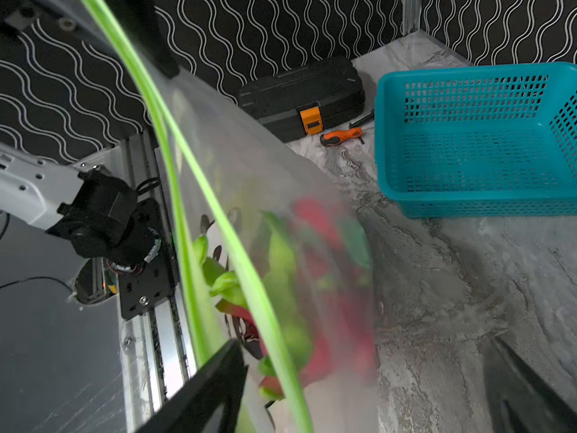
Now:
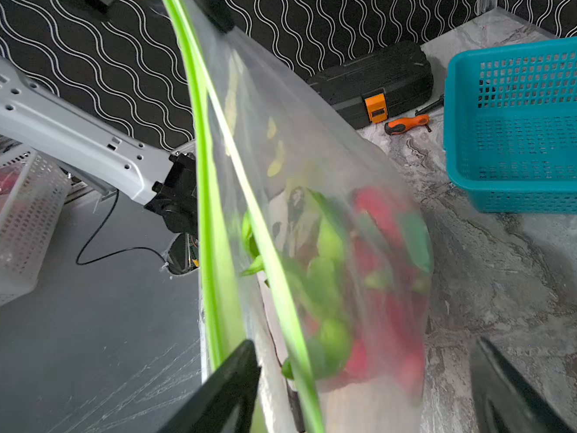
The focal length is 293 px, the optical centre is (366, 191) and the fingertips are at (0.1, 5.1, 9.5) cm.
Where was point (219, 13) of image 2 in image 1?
[166, 62]
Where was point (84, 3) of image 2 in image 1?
out of view
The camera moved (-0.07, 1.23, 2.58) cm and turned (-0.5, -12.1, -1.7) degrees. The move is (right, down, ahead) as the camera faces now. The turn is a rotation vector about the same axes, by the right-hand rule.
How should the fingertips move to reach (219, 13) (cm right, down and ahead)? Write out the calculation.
Match in image 1: (166, 62)
Lens distortion: small
Without the rotation = (166, 62) rotated by (0.5, 12.1, 1.7) degrees = (249, 69)
Shift in y = 69 - 13 = 56 px
Pixels from centre = 69 - 191 = -122 px
Depth = (focal length * move down - pixels from centre * move ahead) / shift = (293 * 1.23 - (-122) * 2.58) / 56 = (360.39 - (-314.76)) / 56 = 675.15 / 56 = 12.1 cm
Right of the camera ≈ -6.1 cm
Down from the camera ≈ -6.9 cm
Offset = (right, down, depth) - fingertips = (-6.1, -6.9, 12.1) - (0.1, 5.1, 9.5) = (-6.2, -12.0, 2.6) cm
Between the fingers? no
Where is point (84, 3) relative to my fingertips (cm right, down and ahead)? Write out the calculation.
Match in image 1: out of view, so can't triangulate
Depth ≈ 14.7 cm
Right of the camera ≈ -14.2 cm
Down from the camera ≈ -8.8 cm
Offset = (right, down, depth) - fingertips = (-14.2, -8.8, 14.7) - (0.1, 5.1, 9.5) = (-14.3, -13.9, 5.2) cm
Between the fingers? no
